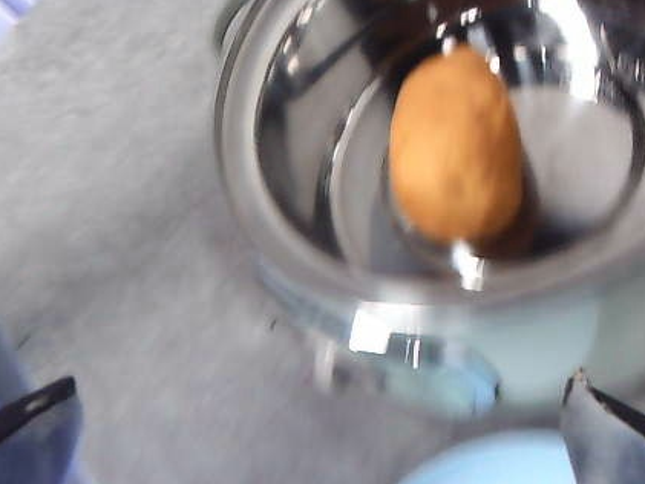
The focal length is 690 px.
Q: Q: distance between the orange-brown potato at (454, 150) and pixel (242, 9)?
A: About 135 mm apart.
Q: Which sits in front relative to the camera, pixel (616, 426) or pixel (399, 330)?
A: Pixel (616, 426) is in front.
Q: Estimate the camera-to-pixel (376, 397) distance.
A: 378 mm, roughly.
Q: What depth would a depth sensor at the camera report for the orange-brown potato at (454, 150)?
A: It's 303 mm away.
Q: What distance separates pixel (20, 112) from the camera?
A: 640 mm.
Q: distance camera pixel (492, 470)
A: Its depth is about 322 mm.
